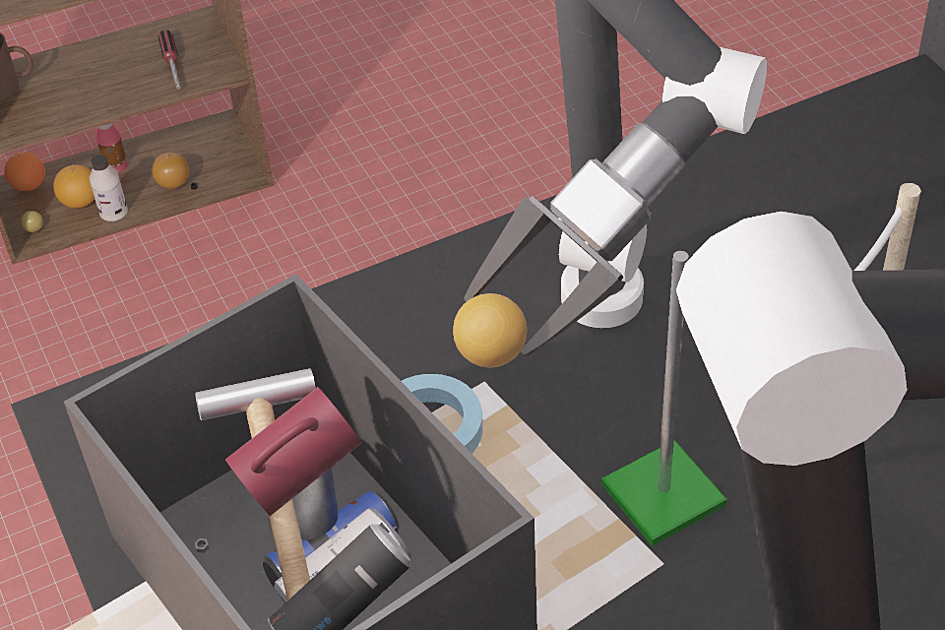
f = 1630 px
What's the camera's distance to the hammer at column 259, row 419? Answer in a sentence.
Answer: The hammer at column 259, row 419 lies at roughly 1.5 m from the camera.
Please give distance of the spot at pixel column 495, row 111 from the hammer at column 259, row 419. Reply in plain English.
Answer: Straight-line distance, the spot at pixel column 495, row 111 to the hammer at column 259, row 419: 1.8 m.
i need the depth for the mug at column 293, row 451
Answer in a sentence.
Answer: Relative to the camera, the mug at column 293, row 451 sits at a depth of 1.5 m.
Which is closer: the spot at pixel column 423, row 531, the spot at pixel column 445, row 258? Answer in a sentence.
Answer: Comparing how far the spot at pixel column 423, row 531 and the spot at pixel column 445, row 258 are from the camera, the nearer is the spot at pixel column 423, row 531.
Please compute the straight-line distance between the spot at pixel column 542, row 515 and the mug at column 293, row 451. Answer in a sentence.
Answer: The distance of the spot at pixel column 542, row 515 from the mug at column 293, row 451 is about 0.3 m.
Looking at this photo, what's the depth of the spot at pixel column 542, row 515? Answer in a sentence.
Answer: Looking through the camera, the spot at pixel column 542, row 515 is about 1.7 m away.
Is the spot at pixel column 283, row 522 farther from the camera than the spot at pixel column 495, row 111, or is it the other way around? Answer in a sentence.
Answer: Comparing the spot at pixel column 283, row 522 with the spot at pixel column 495, row 111, the object at greater depth is the spot at pixel column 495, row 111.
